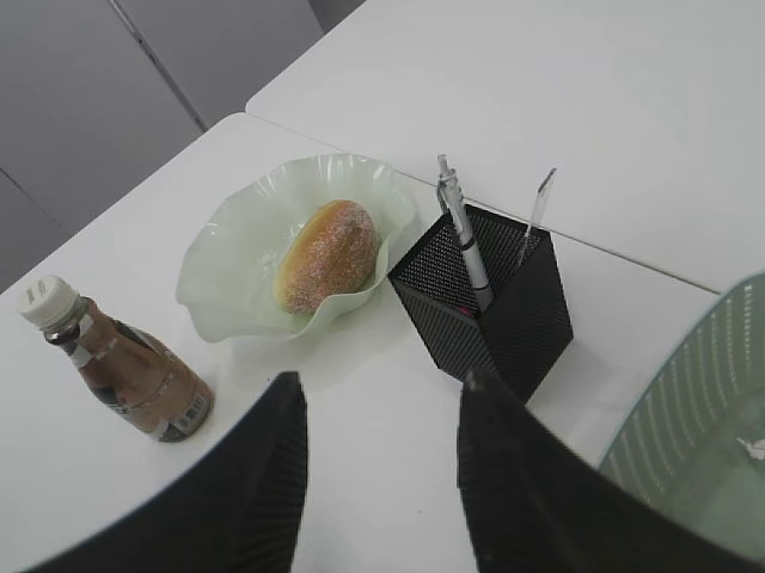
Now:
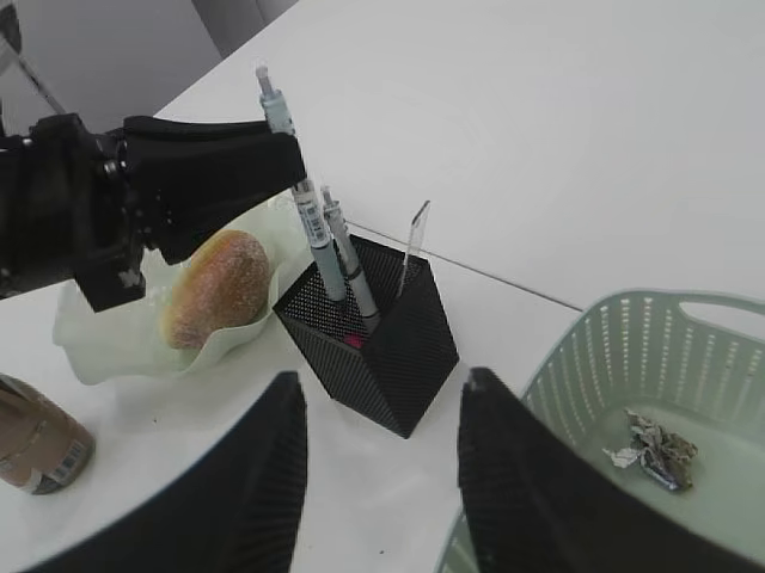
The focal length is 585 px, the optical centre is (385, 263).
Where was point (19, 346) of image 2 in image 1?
[145, 305]
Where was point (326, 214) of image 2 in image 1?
[442, 182]
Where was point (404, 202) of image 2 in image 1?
[514, 173]
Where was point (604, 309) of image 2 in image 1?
[748, 289]
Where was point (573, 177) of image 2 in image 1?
[704, 147]
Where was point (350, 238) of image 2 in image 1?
[466, 207]
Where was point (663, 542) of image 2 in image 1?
on the gripper
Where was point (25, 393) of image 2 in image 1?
[155, 347]
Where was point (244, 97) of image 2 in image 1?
[349, 68]
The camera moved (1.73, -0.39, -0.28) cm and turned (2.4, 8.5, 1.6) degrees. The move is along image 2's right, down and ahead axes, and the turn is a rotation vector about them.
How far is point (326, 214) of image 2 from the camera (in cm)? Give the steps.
Same point in image 1: (442, 182)
Lens distortion: small
Corrected for the turn = (442, 182) rotated by (-2.4, -8.5, -1.6) degrees = (353, 207)
Shift in x = 353 − 326 = 27 px
Pixels from centre = 353 − 385 = -32 px
Depth = (focal length × move right − pixels from centre × move ahead) / shift = (585 × 1.73 − (-32) × (-0.28)) / 27 = (1012.05 − 8.96) / 27 = 1003.09 / 27 = 37.2 cm
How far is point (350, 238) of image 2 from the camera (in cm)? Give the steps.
Same point in image 1: (466, 207)
Lens distortion: small
Corrected for the turn = (466, 207) rotated by (-2.4, -8.5, -1.6) degrees = (377, 231)
Shift in x = 377 − 350 = 27 px
Pixels from centre = 377 − 385 = -8 px
Depth = (focal length × move right − pixels from centre × move ahead) / shift = (585 × 1.73 − (-8) × (-0.28)) / 27 = (1012.05 − 2.24) / 27 = 1009.81 / 27 = 37.4 cm
